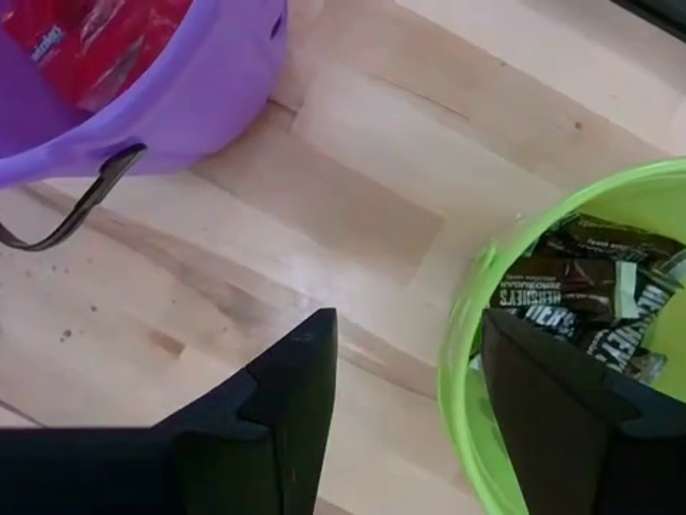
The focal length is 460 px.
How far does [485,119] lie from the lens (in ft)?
0.796

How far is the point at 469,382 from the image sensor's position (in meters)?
0.224

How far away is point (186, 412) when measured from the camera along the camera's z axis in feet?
0.207

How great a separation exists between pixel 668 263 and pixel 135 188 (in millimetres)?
279

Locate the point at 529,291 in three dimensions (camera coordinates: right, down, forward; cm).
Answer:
(9.4, 1.7, 22.7)

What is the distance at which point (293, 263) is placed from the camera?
0.858 ft

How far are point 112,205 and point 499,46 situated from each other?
0.228m

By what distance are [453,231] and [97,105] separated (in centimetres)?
19.3

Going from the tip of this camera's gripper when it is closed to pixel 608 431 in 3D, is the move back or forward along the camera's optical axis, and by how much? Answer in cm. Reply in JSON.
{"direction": "back", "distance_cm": 4.9}

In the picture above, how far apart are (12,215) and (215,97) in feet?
0.595

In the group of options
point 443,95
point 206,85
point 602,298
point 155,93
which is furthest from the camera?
point 443,95

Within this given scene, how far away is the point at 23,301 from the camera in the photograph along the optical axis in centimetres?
27.9

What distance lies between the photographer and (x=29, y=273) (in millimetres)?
277

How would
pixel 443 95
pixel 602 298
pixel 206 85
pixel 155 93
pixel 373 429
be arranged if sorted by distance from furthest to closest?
pixel 373 429 > pixel 443 95 > pixel 602 298 > pixel 206 85 > pixel 155 93

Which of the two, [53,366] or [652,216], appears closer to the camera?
[652,216]

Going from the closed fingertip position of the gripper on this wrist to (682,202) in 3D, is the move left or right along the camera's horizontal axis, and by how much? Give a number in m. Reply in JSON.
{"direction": "right", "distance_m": 0.110}

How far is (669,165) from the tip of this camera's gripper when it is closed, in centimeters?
9.1

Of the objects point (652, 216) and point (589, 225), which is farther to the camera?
point (589, 225)

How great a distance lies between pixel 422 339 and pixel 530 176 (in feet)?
0.351

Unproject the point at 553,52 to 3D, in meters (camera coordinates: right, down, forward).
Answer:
(0.111, -0.108, 0.235)

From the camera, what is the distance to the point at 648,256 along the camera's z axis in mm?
213

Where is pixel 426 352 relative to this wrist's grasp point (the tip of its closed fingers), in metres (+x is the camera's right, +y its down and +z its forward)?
(0.029, 0.035, 0.151)

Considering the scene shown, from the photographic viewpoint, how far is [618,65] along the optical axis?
23.2cm

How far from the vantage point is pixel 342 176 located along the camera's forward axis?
25.4cm

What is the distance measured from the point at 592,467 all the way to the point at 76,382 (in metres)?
0.293

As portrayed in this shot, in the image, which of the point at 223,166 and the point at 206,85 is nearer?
the point at 206,85

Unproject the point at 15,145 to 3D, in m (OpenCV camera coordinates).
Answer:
(-0.137, -0.047, 0.204)
